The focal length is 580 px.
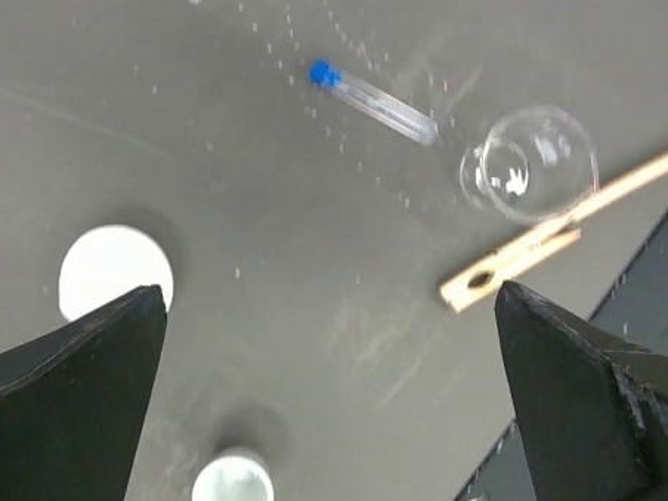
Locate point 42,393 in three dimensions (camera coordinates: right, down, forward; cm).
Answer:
(-4.5, 2.2, 8.8)

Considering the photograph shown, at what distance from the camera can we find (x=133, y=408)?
0.127 meters

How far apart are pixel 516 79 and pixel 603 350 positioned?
0.951 feet

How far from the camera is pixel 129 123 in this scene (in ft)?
1.135

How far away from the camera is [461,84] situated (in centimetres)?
35.1

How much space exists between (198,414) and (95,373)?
0.266m

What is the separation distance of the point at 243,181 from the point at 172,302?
0.086 meters

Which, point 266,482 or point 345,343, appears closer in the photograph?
point 266,482

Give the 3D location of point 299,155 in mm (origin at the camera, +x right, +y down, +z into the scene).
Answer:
(-21, -58, 350)

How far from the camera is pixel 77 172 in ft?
1.137

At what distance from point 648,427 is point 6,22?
391mm

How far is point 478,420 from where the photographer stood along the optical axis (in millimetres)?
364

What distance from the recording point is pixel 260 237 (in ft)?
1.157

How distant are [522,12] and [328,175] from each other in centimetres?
15.6

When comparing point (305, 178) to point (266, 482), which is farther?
point (305, 178)

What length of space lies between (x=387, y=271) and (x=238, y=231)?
0.310ft

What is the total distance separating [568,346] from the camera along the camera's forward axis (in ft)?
0.341

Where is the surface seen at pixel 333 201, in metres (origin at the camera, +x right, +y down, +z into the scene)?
(-0.001, -0.030, 0.353)

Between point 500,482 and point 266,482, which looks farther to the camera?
point 500,482

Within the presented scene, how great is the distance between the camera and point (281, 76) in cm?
34.7

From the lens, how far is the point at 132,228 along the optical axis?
0.350 m
